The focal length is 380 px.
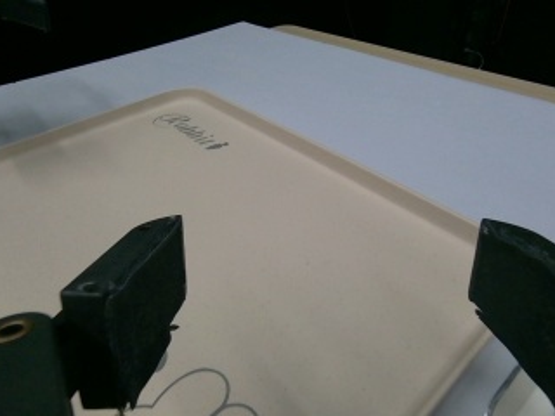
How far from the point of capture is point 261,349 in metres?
0.18

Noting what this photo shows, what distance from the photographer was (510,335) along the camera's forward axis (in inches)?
3.10

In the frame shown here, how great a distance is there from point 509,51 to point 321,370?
5.868 feet

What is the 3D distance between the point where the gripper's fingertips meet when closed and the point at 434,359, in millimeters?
102

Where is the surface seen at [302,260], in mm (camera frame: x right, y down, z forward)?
(15, 31, 222)

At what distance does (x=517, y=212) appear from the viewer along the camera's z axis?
0.24m

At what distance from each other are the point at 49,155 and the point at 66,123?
39 mm

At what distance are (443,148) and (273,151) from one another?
14.2 cm

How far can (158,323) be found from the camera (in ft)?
0.27

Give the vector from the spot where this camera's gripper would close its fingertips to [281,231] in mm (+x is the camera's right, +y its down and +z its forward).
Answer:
(-10, 9, 131)

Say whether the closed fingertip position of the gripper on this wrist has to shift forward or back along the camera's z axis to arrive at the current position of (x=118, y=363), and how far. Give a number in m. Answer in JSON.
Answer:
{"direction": "back", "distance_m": 0.046}

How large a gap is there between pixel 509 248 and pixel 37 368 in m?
0.09

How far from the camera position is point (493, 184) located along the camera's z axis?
266mm

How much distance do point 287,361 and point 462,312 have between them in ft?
0.30

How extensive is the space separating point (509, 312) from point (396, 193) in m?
0.18

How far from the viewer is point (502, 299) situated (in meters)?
0.08

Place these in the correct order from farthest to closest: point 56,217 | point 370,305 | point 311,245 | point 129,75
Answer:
point 129,75 → point 56,217 → point 311,245 → point 370,305

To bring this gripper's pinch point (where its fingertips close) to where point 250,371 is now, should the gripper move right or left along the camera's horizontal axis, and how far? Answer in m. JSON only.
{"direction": "left", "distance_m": 0.025}

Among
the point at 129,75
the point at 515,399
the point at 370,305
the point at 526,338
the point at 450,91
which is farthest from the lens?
the point at 129,75

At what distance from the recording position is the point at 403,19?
1.46 meters

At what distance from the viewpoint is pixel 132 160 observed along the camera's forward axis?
32.9cm

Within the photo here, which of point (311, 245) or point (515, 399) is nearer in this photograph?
point (515, 399)

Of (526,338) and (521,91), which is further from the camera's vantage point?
(521,91)

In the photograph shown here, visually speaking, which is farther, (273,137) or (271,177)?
(273,137)

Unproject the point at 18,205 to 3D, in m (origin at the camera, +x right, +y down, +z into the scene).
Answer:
(-0.193, -0.002, 0.286)

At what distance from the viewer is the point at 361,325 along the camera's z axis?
185 mm

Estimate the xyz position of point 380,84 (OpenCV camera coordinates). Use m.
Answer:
(0.116, -0.140, 0.419)
